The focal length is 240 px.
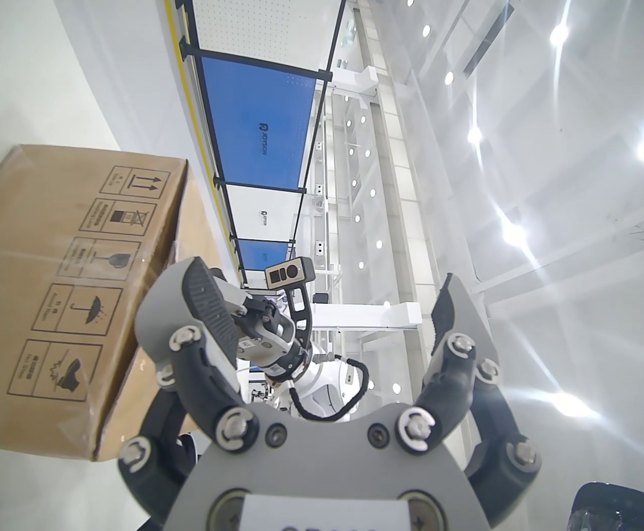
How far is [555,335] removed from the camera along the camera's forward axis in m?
4.212

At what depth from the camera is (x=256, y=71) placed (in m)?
1.971

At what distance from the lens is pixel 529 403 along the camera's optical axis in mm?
4564

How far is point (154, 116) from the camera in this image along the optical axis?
1.567m

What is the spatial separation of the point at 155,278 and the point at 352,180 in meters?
11.249

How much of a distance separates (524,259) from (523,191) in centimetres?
148.5

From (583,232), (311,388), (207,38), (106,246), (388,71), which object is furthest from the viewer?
(388,71)

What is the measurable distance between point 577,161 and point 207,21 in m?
5.918

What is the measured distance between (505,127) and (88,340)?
746.7 cm

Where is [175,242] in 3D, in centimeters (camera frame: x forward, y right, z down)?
(20.0, -12.2, -1.9)

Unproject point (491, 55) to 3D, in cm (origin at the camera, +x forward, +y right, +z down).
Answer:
(530.0, 408.8, -509.6)

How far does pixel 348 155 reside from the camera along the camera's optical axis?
1090.6cm

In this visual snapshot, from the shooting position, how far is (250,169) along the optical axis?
2947 millimetres

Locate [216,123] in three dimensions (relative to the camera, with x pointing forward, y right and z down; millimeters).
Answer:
(2398, -1061, -1422)

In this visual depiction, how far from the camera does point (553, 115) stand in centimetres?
415.8

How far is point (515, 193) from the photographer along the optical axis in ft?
16.989

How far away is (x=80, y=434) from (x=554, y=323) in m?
6.204

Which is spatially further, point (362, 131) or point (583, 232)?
point (362, 131)

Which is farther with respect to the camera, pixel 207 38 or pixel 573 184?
pixel 573 184

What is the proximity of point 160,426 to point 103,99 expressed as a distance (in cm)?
165.4

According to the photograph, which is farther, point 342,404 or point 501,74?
point 501,74

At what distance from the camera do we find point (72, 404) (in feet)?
0.417

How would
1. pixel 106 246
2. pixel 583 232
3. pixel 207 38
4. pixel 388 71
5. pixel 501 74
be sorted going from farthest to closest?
pixel 388 71 → pixel 501 74 → pixel 583 232 → pixel 207 38 → pixel 106 246
